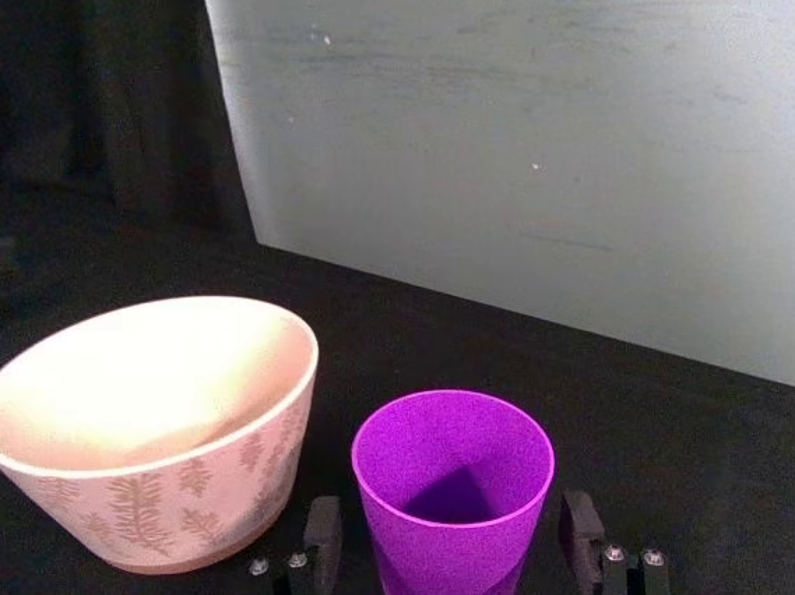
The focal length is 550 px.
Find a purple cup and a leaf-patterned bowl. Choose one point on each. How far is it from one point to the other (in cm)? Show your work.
Purple cup: at (451, 465), depth ~ 21.2 cm
Leaf-patterned bowl: at (151, 423), depth ~ 28.7 cm
Difference in the image plane ~ 15.2 cm
Depth difference = 28.7 - 21.2 = 7.5 cm
Straight-line distance = sqrt(difference in the image plane**2 + depth difference**2) = sqrt(15.2**2 + 7.5**2) = 16.9 cm
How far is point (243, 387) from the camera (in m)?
0.297
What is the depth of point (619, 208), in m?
0.646
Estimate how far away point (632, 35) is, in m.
0.568
